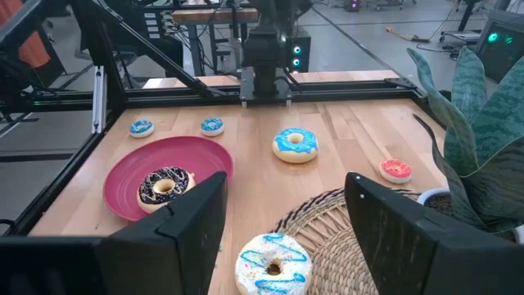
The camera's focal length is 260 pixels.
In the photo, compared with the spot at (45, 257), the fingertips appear higher.
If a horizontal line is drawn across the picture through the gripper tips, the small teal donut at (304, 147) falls above it.
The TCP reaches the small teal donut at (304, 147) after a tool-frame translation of 66 mm to the right, 110 mm down and 339 mm forward.
